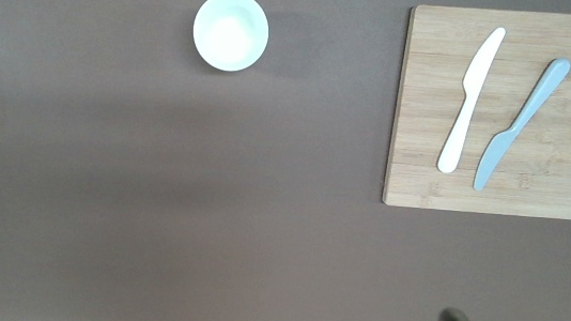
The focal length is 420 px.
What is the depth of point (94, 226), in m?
0.562
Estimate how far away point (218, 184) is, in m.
0.539
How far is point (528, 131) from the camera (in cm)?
49.1
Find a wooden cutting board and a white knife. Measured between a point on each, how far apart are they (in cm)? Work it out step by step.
Wooden cutting board: at (534, 181), depth ≈ 50.7 cm
White knife: at (475, 77), depth ≈ 47.6 cm
Difference in the image plane ≈ 15.1 cm
Depth difference = 50.7 - 47.6 = 3.1 cm
Total distance = √(difference in the image plane² + depth difference²) = √(15.1² + 3.1²) = 15.4 cm
